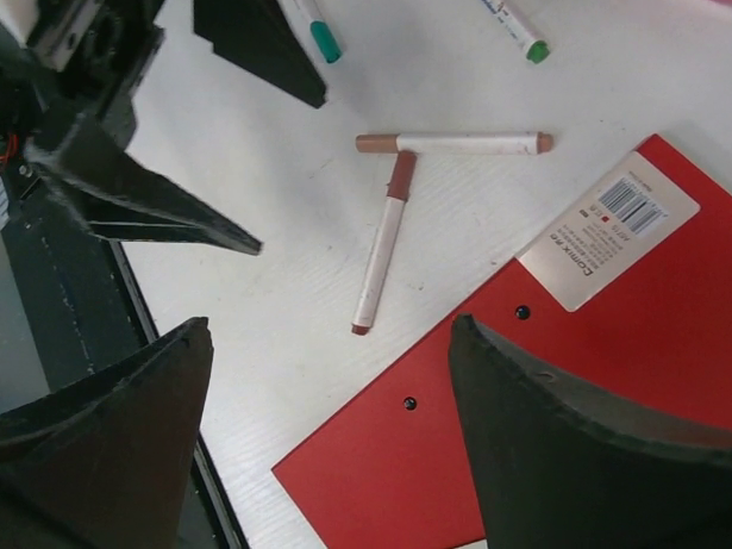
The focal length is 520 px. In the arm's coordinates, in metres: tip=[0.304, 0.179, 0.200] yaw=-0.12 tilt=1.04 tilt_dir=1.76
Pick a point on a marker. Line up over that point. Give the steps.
Marker: at (398, 194)
Spot straight below the gripper: (472, 320)
Offset right in the image: about -0.045 m
Offset up in the image: about 0.080 m
Image right, in the arm's axes = (cos(yaw), sin(yaw)) = (cos(-0.12), sin(-0.12)) = (0.993, -0.120)
Image up, in the arm's axes = (-sin(yaw), cos(yaw)) = (0.120, 0.993)
Move = offset right * image right + offset up * image up = -0.045 * (0.993, -0.120) + 0.080 * (0.120, 0.993) = (-0.035, 0.085) m
Goal = tip + move = (0.304, 0.179) + (-0.035, 0.085) = (0.269, 0.264) m
Length of the move = sqrt((-0.035)^2 + 0.085^2) = 0.092 m
Lined up to begin with (within 0.02 m)? 0.092 >= 0.02, so no
